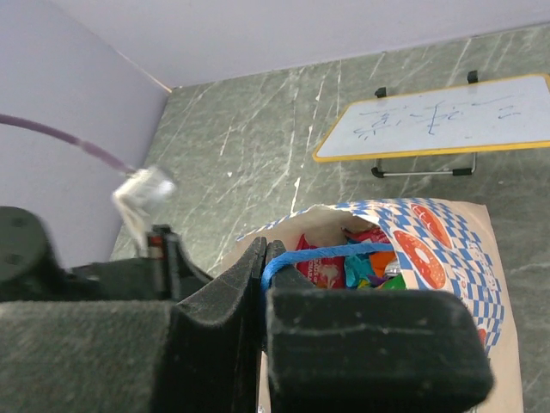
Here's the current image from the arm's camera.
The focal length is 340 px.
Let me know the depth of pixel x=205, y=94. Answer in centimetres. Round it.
I'd estimate 90 centimetres.
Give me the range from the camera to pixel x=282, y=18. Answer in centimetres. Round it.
Estimated at 66 centimetres.
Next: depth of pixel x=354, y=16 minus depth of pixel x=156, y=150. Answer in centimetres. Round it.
-32 centimetres.
